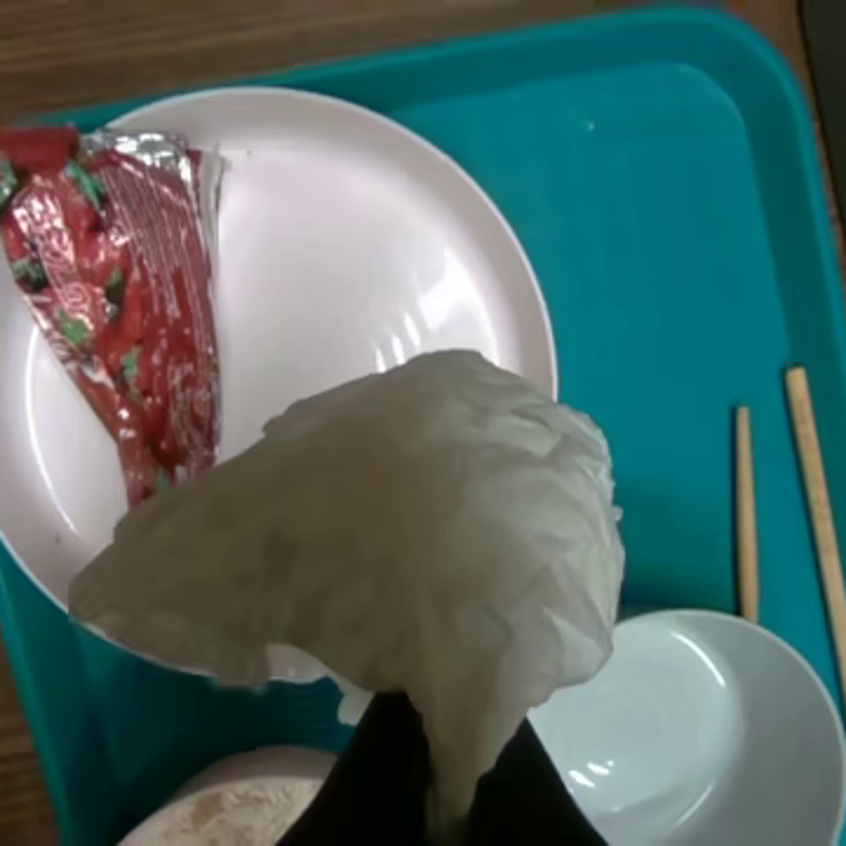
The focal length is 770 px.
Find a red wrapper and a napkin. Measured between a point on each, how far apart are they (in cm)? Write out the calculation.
Red wrapper: pixel (123, 306), depth ≈ 22.5 cm
Napkin: pixel (395, 527), depth ≈ 10.0 cm
Gap across the image ≈ 10.1 cm
Depth gap = 22.5 - 10.0 = 12.5 cm
Straight-line distance = √(gap across the image² + depth gap²) = √(10.1² + 12.5²) = 16.1 cm
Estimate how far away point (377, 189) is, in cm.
24.9
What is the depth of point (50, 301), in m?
0.222
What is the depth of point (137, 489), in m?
0.238
